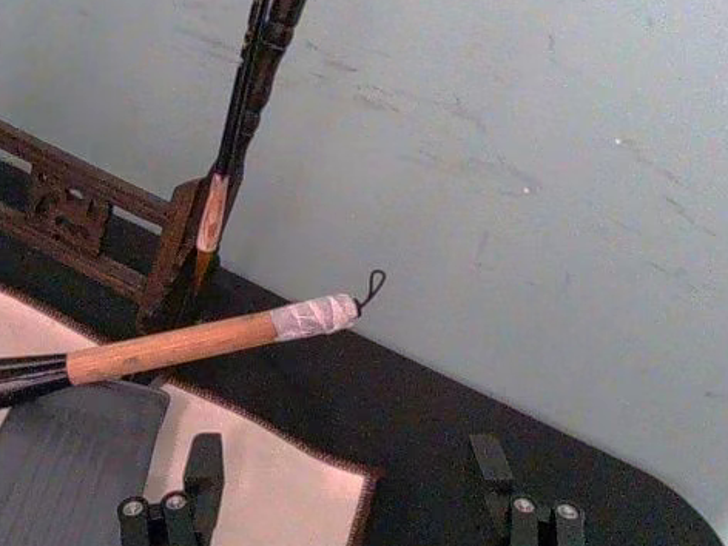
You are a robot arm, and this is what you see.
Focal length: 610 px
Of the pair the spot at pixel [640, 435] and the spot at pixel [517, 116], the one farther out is the spot at pixel [640, 435].
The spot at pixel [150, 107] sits 44.9 cm from the camera.
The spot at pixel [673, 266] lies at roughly 42.0 cm from the camera.
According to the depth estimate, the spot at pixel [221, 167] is 26.9 cm from the camera.
